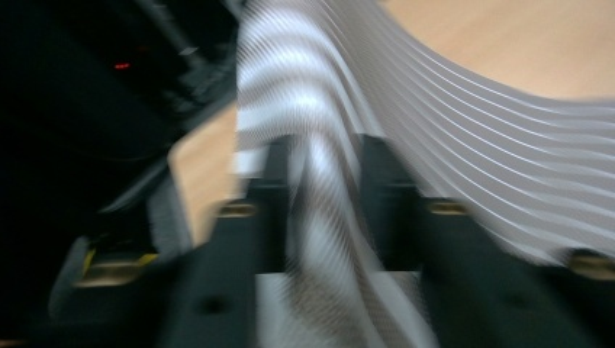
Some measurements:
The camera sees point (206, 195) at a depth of 0.334m.
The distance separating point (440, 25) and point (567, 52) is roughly 0.127m.
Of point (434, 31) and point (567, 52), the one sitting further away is point (434, 31).
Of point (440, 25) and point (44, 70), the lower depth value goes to point (440, 25).
